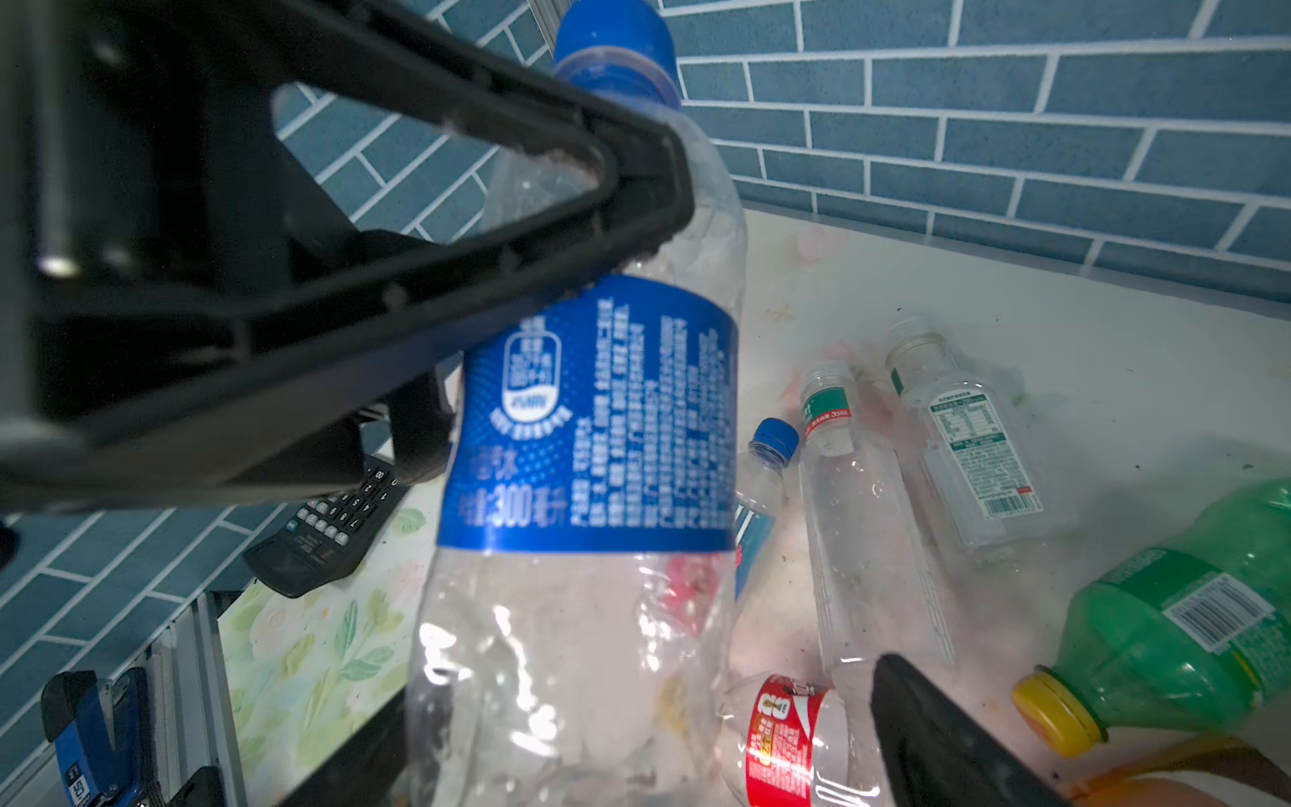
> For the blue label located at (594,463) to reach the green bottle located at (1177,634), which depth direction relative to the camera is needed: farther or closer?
farther
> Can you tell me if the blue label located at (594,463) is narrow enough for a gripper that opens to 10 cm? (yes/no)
Yes
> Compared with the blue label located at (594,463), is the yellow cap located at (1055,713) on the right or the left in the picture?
right
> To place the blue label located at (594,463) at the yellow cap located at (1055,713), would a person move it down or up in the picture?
down
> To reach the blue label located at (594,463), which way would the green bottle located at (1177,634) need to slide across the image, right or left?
left
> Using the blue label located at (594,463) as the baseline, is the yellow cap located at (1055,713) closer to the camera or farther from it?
farther
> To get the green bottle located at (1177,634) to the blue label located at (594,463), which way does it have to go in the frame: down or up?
up
